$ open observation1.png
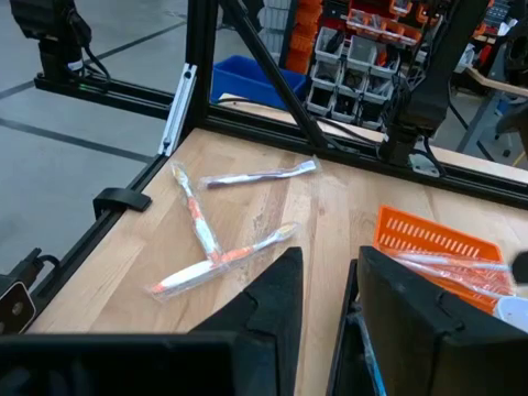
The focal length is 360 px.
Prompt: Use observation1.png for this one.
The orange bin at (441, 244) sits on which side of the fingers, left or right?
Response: Right.

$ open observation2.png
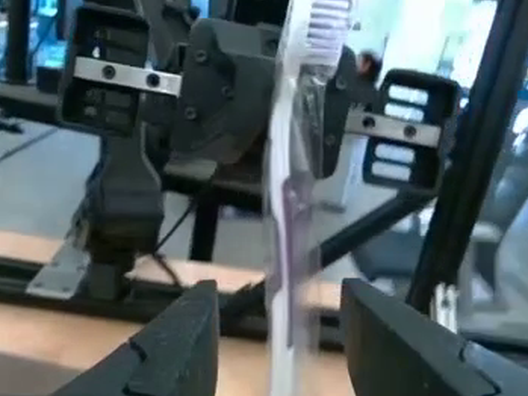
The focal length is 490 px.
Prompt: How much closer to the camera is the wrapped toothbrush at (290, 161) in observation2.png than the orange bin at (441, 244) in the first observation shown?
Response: 28.4cm.

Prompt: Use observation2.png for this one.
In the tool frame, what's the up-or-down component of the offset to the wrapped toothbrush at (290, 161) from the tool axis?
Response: Up 1.8cm.

